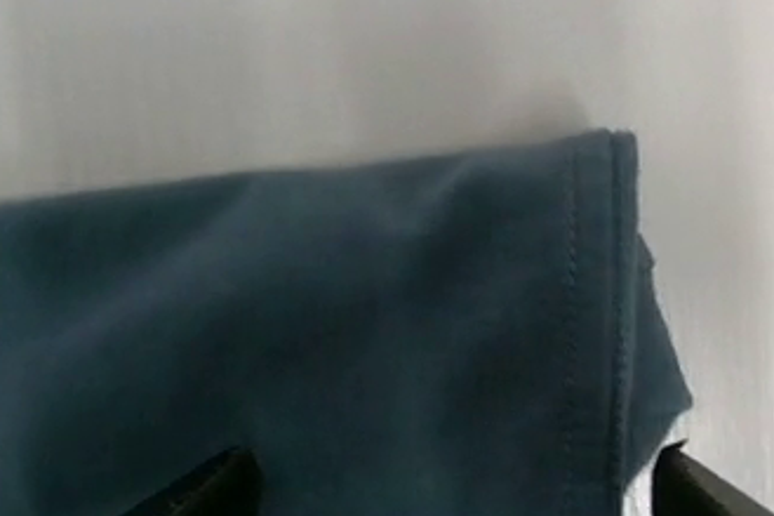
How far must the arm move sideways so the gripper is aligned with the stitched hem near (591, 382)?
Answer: 21 millimeters right.
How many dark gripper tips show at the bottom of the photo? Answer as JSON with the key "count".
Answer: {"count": 2}
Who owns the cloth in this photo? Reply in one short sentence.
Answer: I can't tell from the photo who owns the cloth.
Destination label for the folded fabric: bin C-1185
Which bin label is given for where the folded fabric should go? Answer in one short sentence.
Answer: The folded fabric should go to bin C-1185.
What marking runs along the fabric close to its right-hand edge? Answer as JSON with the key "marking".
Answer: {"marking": "a line of stitching"}
